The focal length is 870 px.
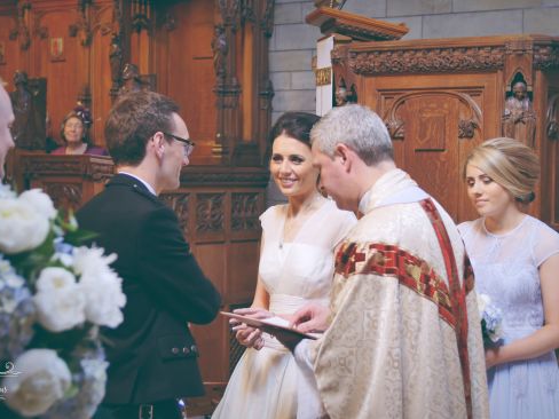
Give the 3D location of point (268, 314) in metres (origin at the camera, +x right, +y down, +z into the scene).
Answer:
(-0.04, 0.36, 2.98)

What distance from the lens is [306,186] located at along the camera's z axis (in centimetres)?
329

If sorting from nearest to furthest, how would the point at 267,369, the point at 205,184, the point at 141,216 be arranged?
the point at 141,216, the point at 267,369, the point at 205,184

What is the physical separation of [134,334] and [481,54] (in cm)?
264

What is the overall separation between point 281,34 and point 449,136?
339cm

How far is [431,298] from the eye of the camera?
233cm

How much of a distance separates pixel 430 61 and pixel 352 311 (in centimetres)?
234

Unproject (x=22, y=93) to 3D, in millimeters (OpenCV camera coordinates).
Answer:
(-2146, -970, 7230)

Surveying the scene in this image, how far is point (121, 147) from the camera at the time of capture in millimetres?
2484

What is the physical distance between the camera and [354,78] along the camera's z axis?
452 cm

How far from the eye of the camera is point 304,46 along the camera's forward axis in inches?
291

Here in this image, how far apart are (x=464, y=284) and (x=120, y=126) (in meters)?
1.09

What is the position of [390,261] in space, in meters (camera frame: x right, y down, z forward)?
(0.29, 0.14, 2.32)

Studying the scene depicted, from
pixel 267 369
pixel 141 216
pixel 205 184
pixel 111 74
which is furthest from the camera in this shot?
pixel 111 74

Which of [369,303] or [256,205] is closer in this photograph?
[369,303]

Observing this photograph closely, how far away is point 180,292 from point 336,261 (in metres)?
0.45

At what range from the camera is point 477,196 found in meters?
3.27

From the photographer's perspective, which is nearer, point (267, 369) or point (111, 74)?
point (267, 369)

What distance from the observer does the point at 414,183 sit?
96.4 inches

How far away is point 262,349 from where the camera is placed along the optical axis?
3.20 m

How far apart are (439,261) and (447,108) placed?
2172 millimetres

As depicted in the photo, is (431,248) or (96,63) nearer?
(431,248)

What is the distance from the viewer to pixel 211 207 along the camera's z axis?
6.34 meters
